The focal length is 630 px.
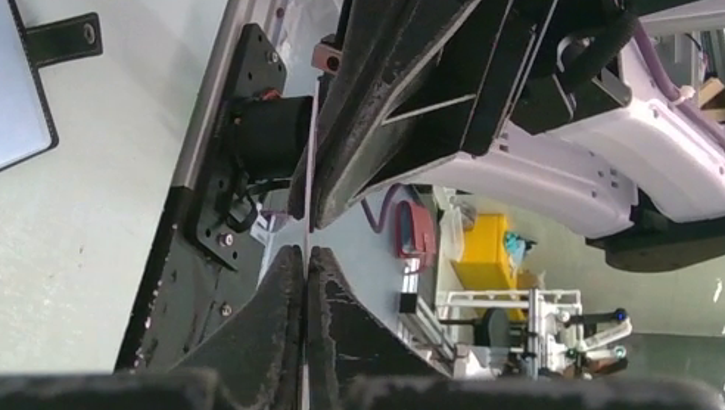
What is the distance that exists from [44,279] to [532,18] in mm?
269

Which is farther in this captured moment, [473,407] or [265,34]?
[265,34]

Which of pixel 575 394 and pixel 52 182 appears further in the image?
pixel 52 182

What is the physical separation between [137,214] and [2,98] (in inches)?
4.92

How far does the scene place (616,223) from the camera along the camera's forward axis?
503mm

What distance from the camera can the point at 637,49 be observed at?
0.379 m

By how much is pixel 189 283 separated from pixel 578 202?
292mm

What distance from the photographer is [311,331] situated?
93 mm

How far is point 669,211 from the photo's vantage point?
0.472m

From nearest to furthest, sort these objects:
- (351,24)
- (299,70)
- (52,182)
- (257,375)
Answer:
1. (257,375)
2. (351,24)
3. (52,182)
4. (299,70)

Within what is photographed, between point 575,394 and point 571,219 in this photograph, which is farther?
point 571,219

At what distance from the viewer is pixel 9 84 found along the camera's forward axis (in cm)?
29.2

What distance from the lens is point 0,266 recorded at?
0.978 ft

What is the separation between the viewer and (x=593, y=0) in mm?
300

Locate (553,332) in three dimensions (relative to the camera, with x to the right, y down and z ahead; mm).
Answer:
(813, 546, 2815)

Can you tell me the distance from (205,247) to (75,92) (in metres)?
0.147

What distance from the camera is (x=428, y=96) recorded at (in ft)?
0.682

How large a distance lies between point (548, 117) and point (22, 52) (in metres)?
0.267

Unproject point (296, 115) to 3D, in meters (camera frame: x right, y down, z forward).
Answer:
(-0.050, -0.066, 0.466)

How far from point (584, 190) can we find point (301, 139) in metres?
0.214

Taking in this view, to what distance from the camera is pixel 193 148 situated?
45.5 centimetres

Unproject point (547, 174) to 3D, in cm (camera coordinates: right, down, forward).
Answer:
(13.5, -2.3, 47.7)

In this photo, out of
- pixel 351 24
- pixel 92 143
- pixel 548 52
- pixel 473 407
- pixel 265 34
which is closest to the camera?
pixel 473 407
